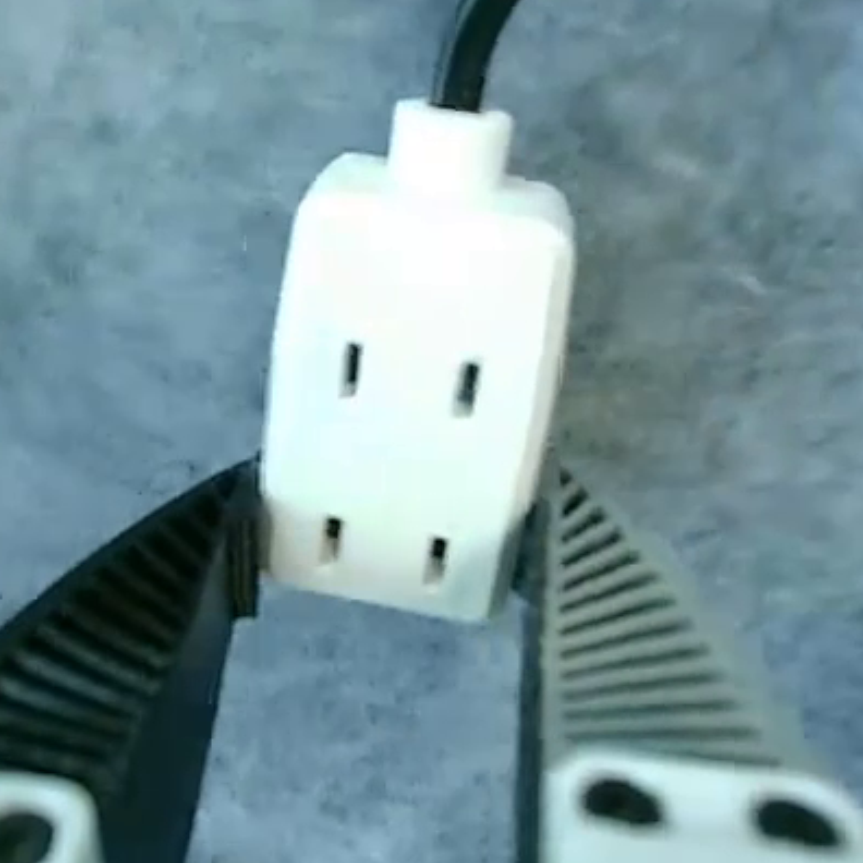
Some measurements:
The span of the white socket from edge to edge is 3.3 cm.
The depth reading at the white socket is 11.2 cm.
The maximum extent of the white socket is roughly 6.0 cm.
